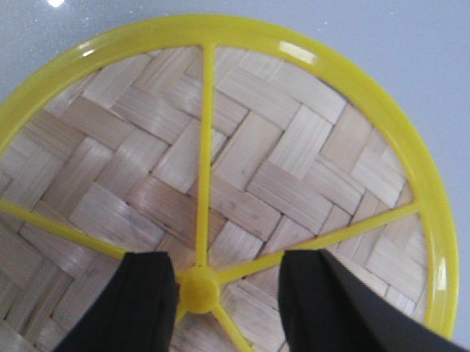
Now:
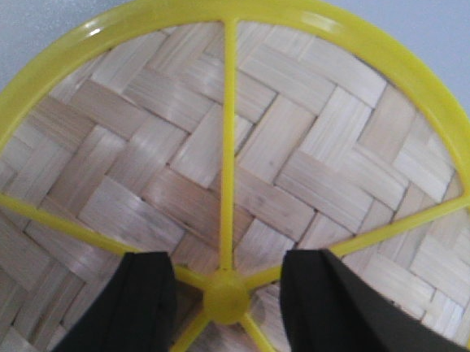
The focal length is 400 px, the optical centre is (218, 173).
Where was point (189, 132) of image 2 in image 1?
[170, 144]
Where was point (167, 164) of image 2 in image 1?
[150, 172]
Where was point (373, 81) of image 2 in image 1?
[334, 101]
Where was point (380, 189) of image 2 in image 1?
[339, 196]
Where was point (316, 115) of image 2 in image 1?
[283, 129]
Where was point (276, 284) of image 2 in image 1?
[246, 280]
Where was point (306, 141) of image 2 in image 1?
[274, 153]
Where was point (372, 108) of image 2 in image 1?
[333, 124]
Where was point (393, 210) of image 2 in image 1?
[351, 215]
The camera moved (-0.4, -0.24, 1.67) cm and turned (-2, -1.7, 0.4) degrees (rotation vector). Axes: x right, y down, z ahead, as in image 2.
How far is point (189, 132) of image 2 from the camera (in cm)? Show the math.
Same point in image 1: (170, 144)
Lens distortion: small
Corrected for the turn = (170, 144) rotated by (2, 1.7, -0.4) degrees = (182, 130)
Shift in x = 182 - 189 = -7 px, too small to triangulate
Estimated depth ≈ 13.9 cm
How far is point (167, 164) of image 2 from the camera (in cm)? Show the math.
Same point in image 1: (150, 172)
Lens distortion: small
Corrected for the turn = (150, 172) rotated by (2, 1.7, -0.4) degrees = (162, 158)
Shift in y = 158 - 164 = -6 px, too small to triangulate
Estimated depth ≈ 13.7 cm
